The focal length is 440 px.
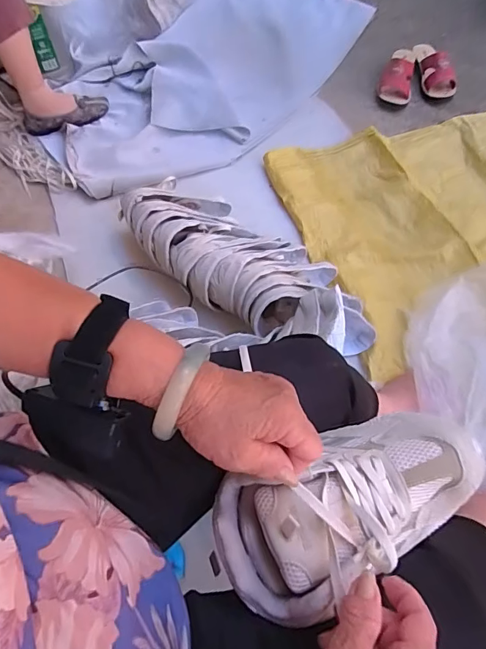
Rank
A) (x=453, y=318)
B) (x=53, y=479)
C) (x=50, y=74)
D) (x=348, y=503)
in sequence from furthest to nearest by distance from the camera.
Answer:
(x=50, y=74)
(x=453, y=318)
(x=348, y=503)
(x=53, y=479)

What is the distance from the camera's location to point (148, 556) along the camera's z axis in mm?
340

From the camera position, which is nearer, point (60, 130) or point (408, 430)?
point (408, 430)

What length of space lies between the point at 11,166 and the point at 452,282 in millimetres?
1050

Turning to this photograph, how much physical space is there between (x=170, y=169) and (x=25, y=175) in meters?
0.370

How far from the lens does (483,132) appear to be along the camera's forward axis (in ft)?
3.600

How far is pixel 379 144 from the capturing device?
1.026 metres

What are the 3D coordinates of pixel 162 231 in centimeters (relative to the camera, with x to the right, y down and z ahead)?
(-15.6, -18.0, 83.0)

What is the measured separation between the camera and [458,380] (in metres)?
0.729

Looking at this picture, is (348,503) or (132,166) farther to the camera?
(132,166)

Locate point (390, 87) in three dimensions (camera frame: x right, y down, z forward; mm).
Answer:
(395, -633, 1147)

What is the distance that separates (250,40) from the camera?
1.349 meters

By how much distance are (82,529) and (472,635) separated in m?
0.308

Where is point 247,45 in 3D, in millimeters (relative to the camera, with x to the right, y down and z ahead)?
(13, -890, 1345)

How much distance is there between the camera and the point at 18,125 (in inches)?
45.65

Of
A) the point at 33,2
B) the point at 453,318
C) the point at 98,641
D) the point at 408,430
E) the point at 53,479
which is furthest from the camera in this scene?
the point at 33,2

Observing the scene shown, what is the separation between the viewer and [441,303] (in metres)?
0.780

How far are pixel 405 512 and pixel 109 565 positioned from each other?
0.226m

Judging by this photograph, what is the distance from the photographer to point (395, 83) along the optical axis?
3.741 ft

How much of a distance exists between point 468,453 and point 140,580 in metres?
0.278

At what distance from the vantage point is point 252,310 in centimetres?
77.0

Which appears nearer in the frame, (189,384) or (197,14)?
(189,384)

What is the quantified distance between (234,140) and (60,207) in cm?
46.5
